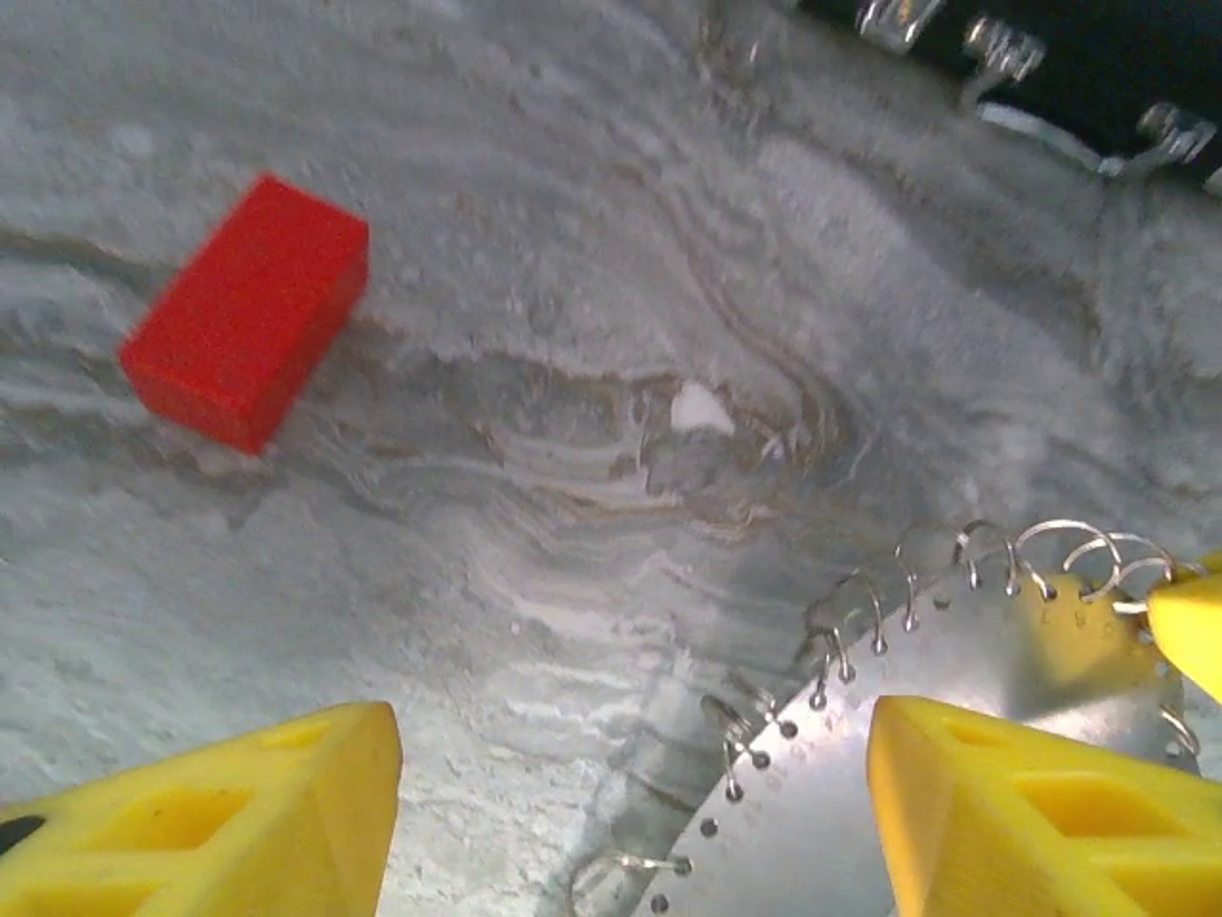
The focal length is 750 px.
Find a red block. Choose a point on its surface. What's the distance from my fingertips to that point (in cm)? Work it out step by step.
Where the fingertips would meet: pixel (630, 741), depth: about 9.3 cm
Red block: pixel (222, 354), depth: about 16.6 cm
Ahead = object depth - fingertip depth = 16.6 - 9.3 = 7.3 cm
Right of the fingertips: about -9.0 cm
Down from the fingertips: about -5.8 cm
Distance = sqrt(ahead^2 + right^2 + down^2) = sqrt(7.3^2 + (-9.0)^2 + (-5.8)^2) = 13.0 cm
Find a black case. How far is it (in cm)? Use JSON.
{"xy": [1127, 77], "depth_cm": 31.7}
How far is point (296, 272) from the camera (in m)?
0.178
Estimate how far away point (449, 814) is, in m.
0.174
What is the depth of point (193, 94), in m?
0.219
